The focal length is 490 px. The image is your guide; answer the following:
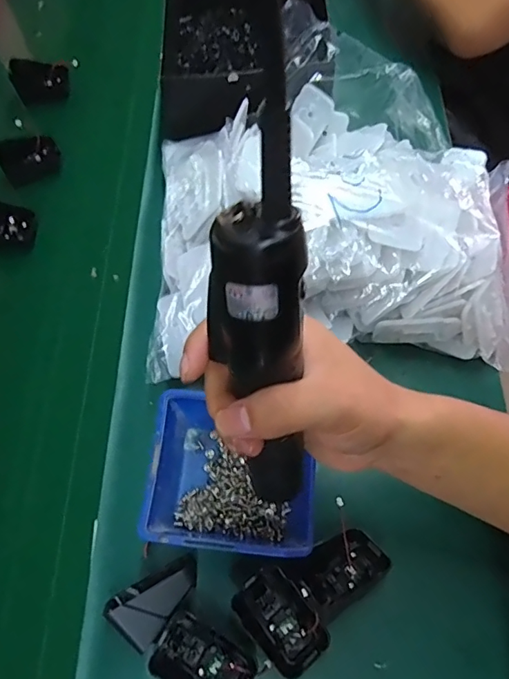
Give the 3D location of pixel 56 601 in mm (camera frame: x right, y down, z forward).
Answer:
(-159, 210, 385)

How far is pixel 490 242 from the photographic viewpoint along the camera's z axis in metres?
0.418

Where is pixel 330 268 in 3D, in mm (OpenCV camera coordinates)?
(61, -57, 397)

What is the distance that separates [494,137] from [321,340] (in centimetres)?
71.2

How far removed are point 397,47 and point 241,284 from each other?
62.0cm

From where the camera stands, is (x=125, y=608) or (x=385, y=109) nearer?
(x=125, y=608)

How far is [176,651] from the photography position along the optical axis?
13.45 inches

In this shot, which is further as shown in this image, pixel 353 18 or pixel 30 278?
pixel 353 18

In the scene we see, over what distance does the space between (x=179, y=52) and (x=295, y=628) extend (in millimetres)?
641

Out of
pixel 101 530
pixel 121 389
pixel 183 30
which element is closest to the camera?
pixel 101 530

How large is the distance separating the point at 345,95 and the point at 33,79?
0.394 m

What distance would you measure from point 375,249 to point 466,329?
0.354 ft

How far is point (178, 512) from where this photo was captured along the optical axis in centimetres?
39.5

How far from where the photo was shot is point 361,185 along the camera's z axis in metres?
0.407

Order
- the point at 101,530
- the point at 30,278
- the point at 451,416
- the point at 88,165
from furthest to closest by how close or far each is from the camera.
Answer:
the point at 88,165 > the point at 30,278 > the point at 101,530 > the point at 451,416

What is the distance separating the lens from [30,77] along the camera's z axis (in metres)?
0.620

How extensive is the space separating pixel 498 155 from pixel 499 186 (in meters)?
0.429

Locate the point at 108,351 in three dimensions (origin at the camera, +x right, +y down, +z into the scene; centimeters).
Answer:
(-14.5, 1.2, 48.1)

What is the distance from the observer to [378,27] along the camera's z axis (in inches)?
25.81

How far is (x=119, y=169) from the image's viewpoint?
56.4cm

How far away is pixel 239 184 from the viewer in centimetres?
42.5

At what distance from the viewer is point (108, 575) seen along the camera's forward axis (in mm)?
381

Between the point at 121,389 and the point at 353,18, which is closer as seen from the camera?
the point at 121,389
